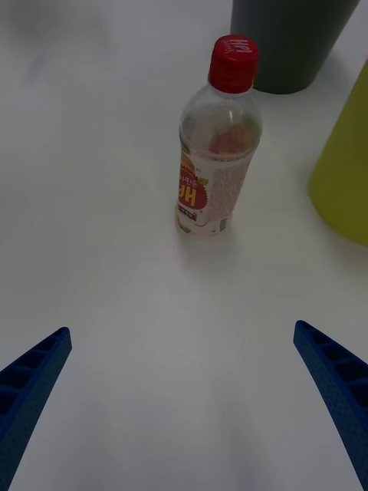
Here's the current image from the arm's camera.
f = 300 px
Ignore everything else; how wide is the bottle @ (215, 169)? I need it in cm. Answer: 6.4cm.
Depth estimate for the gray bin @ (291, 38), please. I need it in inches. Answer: 16.3in.
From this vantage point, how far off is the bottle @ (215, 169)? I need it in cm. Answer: 24.7cm.
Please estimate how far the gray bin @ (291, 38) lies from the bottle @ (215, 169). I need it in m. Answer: 0.308m.
